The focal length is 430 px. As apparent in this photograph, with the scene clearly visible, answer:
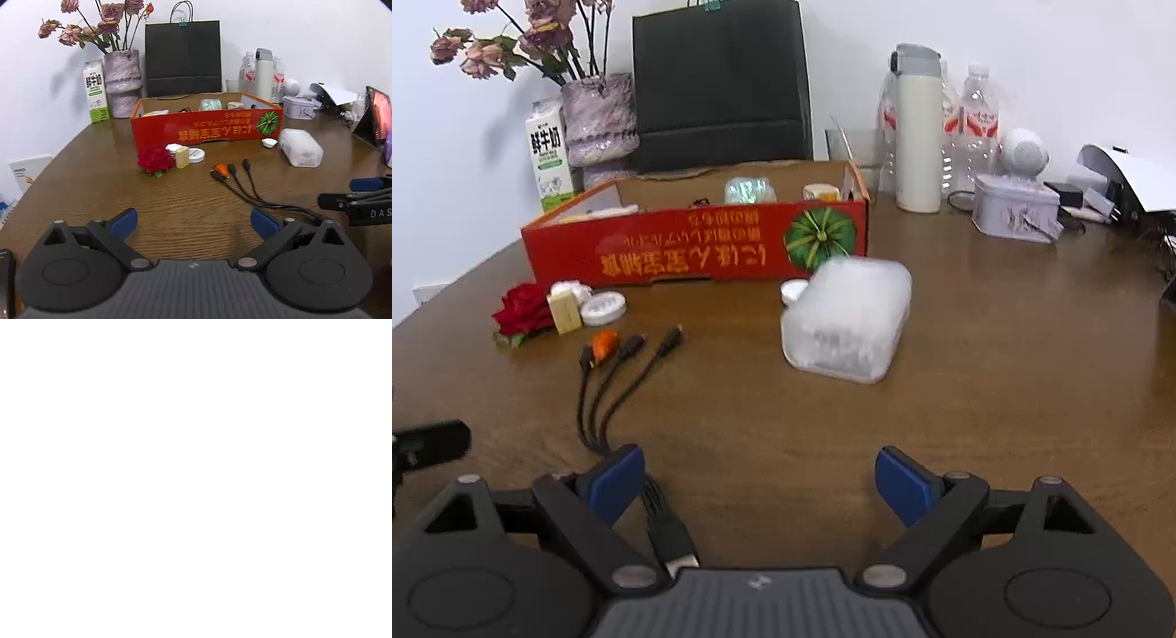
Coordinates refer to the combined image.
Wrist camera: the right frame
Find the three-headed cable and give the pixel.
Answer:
[632, 348]

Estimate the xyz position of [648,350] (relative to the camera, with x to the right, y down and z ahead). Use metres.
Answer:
(-0.092, 0.021, 0.280)

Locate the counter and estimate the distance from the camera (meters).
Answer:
(988, 396), 0.221 meters

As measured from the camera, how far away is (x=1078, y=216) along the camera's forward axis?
1.831ft

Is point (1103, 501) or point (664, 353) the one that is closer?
point (1103, 501)

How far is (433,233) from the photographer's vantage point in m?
0.859

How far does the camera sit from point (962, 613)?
4.3cm

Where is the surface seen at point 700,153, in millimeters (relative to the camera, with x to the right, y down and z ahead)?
(-120, -244, 587)

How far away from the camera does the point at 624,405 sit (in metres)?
0.230

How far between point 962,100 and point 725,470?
62.9 cm

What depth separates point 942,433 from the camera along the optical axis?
200mm

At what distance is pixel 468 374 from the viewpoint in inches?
10.49

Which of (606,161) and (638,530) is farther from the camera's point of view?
(606,161)

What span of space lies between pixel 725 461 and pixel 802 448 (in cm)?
3.7

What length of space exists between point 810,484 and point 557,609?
0.486 ft

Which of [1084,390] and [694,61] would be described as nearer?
[1084,390]

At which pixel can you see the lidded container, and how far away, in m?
(846,321), 0.231 m

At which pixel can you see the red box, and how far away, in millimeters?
(698,249), 353 millimeters

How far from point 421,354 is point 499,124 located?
661 millimetres

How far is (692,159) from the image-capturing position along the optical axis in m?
0.592

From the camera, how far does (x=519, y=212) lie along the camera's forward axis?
0.799 meters
